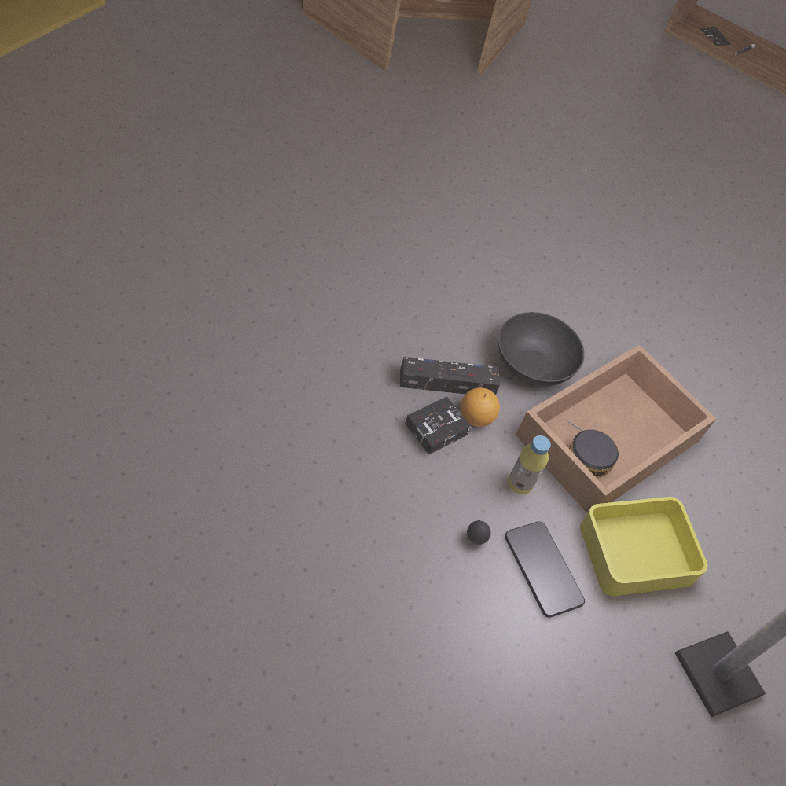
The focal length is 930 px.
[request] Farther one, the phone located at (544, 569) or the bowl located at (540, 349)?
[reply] The bowl.
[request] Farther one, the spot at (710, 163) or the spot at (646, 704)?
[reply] The spot at (710, 163).
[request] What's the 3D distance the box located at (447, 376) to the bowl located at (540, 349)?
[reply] 0.23m.
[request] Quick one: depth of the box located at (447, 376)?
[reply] 1.70m.
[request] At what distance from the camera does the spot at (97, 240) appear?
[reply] 1.81m.
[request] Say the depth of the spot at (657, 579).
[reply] 1.51m.
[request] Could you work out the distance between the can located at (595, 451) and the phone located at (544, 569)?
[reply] 0.25m.
